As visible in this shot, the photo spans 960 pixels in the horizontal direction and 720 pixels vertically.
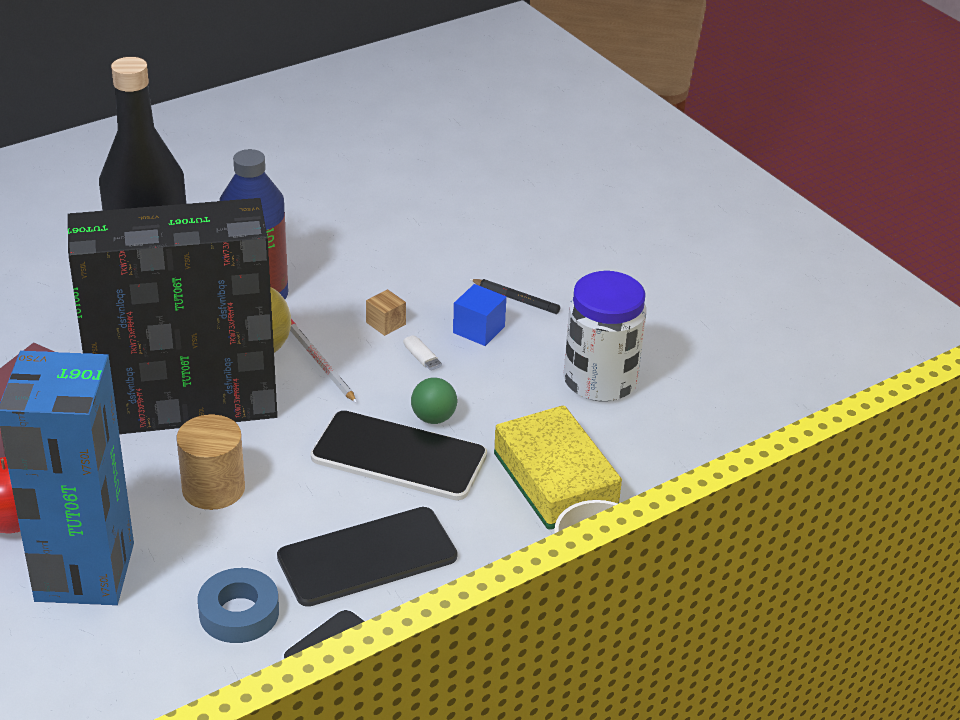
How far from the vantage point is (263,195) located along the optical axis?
1.597 m

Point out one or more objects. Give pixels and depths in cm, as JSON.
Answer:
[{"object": "box", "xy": [67, 476], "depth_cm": 126.6}, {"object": "pencil", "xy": [518, 295], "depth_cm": 168.8}]

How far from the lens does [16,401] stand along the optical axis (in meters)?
1.234

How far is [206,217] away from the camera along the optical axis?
1.433 m

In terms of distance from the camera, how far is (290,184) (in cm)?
184.6

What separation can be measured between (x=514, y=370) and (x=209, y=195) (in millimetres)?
437

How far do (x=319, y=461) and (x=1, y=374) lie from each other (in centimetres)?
29.6

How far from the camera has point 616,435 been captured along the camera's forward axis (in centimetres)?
154.0

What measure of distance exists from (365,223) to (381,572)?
0.522 meters

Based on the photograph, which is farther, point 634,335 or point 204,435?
point 634,335

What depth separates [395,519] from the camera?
1433 mm

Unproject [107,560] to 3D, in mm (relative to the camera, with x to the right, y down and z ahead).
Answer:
(-295, 159, 1323)

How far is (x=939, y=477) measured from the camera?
3.404 feet

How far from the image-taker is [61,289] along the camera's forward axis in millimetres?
1683

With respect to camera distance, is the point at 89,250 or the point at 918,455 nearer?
the point at 918,455

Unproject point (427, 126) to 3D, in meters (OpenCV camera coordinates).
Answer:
(-0.061, -0.273, 1.951)

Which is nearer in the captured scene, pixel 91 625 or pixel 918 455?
pixel 918 455

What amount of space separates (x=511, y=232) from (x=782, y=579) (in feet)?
2.794
